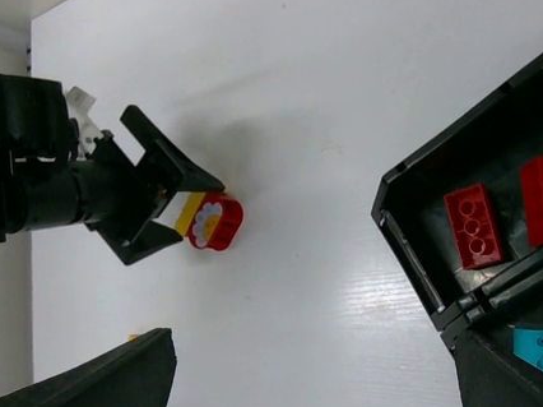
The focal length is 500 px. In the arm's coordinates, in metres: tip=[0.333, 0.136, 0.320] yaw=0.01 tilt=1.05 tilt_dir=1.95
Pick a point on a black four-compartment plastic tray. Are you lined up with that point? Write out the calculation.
Black four-compartment plastic tray: pixel (404, 243)
Spot straight below the gripper: (522, 323)
Offset right in the image: about -0.083 m
Offset up in the image: about 0.066 m
Image right, in the arm's axes = (cos(yaw), sin(yaw)) = (cos(0.01), sin(0.01)) = (1.000, 0.010)
Image up, in the arm's axes = (-sin(yaw), cos(yaw)) = (-0.010, 1.000)
Move = offset right * image right + offset up * image up = -0.083 * (1.000, 0.010) + 0.066 * (-0.010, 1.000) = (-0.084, 0.065) m
New position = tip + move = (0.333, 0.136) + (-0.084, 0.065) = (0.249, 0.201) m
Distance to move = sqrt((-0.084)^2 + 0.065^2) = 0.106 m
Lined up (within 0.02 m)? 0.106 >= 0.02, so no
